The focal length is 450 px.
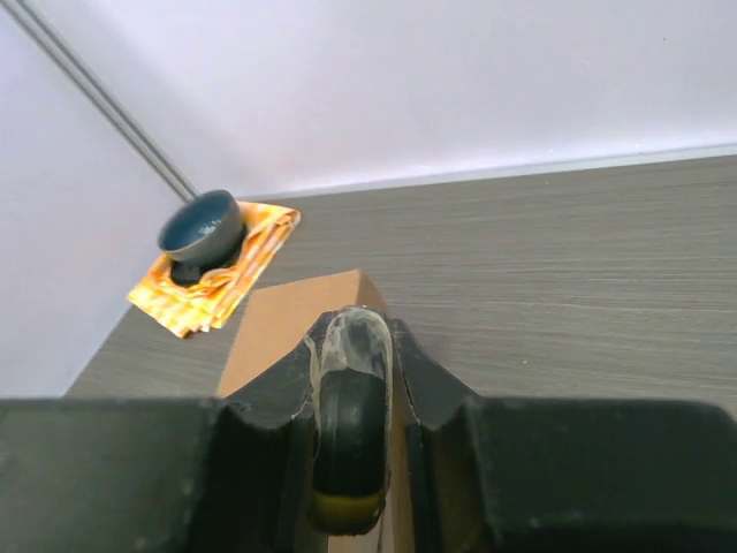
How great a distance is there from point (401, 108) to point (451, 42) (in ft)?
0.380

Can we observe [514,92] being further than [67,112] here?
No

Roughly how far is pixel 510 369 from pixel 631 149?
31.3cm

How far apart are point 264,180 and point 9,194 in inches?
15.31

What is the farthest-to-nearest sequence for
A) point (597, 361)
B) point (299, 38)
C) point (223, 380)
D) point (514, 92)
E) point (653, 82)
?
1. point (299, 38)
2. point (514, 92)
3. point (653, 82)
4. point (597, 361)
5. point (223, 380)

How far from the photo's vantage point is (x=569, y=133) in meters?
0.543

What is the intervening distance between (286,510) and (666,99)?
1.864 feet

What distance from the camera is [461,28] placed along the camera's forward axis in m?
0.489

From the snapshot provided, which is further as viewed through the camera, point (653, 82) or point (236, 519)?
point (653, 82)

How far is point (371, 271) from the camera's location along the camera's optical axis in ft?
1.919

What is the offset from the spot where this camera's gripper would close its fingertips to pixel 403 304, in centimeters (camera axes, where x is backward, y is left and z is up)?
(-37.6, -4.2, -1.5)

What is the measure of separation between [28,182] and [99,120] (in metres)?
0.166

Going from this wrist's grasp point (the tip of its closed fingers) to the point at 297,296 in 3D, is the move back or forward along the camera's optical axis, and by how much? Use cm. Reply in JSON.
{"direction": "forward", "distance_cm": 20.7}

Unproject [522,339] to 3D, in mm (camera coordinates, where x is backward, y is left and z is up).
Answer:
(-433, -146, -61)

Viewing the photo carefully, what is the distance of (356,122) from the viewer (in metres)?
0.648

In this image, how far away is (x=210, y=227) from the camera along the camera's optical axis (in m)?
0.766

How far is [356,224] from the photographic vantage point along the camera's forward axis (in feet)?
2.176

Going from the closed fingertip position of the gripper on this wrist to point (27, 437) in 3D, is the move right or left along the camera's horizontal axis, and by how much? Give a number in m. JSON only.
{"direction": "left", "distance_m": 0.022}

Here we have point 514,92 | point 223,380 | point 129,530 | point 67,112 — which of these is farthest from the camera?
point 67,112

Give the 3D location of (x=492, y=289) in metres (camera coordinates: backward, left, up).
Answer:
(-0.485, -0.131, -0.015)

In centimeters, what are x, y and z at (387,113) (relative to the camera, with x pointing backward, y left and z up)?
(-61.7, -2.4, 22.2)

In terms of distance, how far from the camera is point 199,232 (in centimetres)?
76.5

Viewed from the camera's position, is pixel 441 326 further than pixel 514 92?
No

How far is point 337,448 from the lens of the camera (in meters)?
0.081

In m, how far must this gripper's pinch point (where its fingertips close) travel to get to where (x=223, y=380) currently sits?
0.217

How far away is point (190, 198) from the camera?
36.79 inches

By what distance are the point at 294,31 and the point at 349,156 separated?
0.643ft
